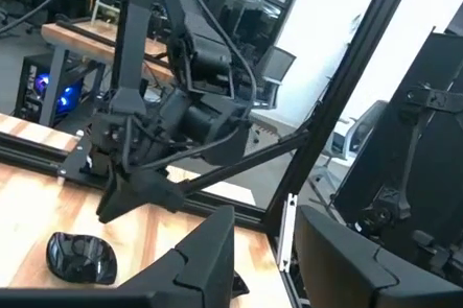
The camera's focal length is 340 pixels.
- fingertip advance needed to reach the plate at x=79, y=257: 26.7 centimeters
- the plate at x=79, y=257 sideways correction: 21.1 centimeters left
